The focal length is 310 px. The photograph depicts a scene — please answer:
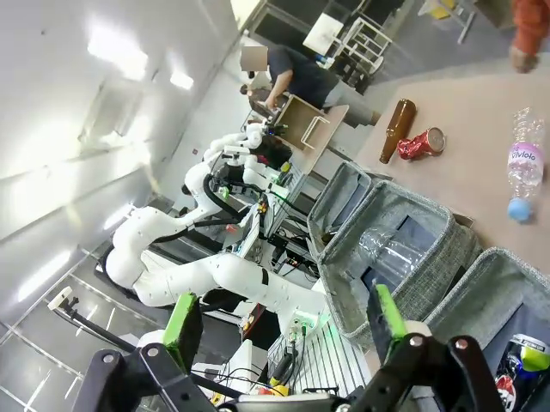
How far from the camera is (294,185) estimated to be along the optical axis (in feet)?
7.837

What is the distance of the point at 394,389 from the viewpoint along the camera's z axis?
0.239 feet

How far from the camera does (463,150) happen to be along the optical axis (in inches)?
20.21

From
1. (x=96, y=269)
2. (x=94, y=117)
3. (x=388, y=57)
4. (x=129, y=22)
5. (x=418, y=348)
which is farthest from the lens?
(x=388, y=57)

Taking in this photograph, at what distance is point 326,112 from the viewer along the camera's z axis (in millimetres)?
2343

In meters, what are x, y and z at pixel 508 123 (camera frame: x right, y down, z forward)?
(0.402, -0.156, 0.415)

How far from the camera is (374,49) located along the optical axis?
4.407 m

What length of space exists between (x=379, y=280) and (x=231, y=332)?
12.023 ft

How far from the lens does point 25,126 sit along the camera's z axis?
1.748 metres

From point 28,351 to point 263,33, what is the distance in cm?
581.5

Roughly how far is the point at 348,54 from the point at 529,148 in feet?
15.299

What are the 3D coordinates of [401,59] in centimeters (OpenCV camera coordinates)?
(171.2, -209.3, 364.4)

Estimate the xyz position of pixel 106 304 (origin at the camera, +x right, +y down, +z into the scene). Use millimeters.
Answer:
(-2048, 1099, 3260)

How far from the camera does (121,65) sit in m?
2.559

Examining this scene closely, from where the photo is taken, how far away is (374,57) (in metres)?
4.401

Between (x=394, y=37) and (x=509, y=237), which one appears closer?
(x=509, y=237)

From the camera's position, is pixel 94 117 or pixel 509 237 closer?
pixel 509 237

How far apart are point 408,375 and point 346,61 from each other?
4.968m

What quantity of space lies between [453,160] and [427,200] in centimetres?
17.9

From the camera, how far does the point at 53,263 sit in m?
2.996

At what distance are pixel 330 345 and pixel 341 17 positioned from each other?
18.002ft

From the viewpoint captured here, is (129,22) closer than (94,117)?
Yes

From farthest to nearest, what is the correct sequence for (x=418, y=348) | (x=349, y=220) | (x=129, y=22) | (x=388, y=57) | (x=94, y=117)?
1. (x=388, y=57)
2. (x=94, y=117)
3. (x=129, y=22)
4. (x=349, y=220)
5. (x=418, y=348)
